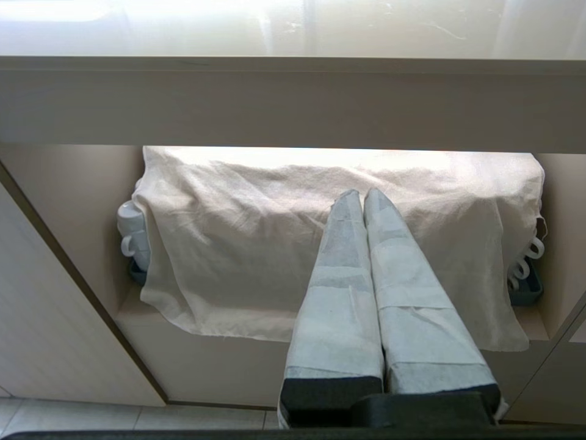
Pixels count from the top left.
The distance between the lens and the spot at (271, 125) is 17.3 in.
Going straight from the spot at (464, 104) to the spot at (19, 36) covers 18.8 in.
The spot at (236, 423) is at a depth of 39.7 in.
In this image, the depth of the spot at (464, 104) is roughly 15.3 in.
